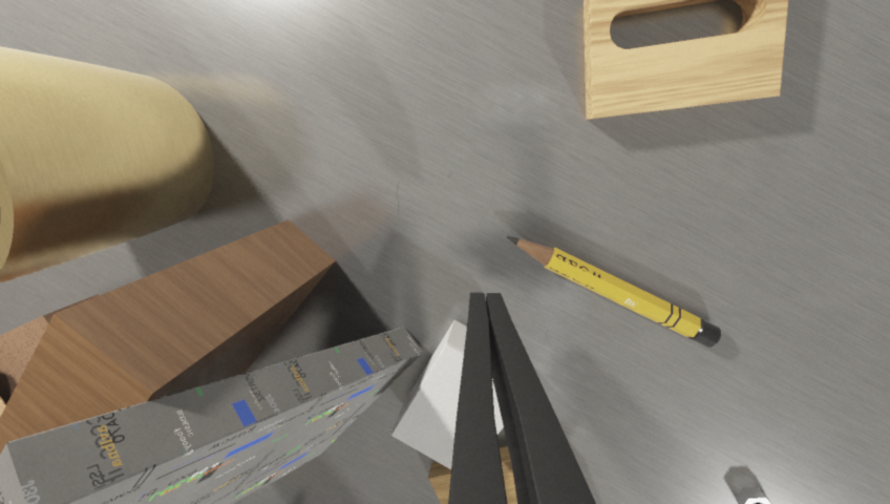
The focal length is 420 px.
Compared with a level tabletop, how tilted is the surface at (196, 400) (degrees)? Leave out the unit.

90

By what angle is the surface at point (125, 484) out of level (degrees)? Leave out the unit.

65

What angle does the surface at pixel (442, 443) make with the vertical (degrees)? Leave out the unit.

90

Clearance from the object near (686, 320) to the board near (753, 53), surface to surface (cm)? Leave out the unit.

5.6

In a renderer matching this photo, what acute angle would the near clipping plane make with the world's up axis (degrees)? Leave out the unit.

71

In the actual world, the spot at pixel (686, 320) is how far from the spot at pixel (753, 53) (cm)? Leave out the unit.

10.7

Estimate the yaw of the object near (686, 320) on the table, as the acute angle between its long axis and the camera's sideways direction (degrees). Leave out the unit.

24

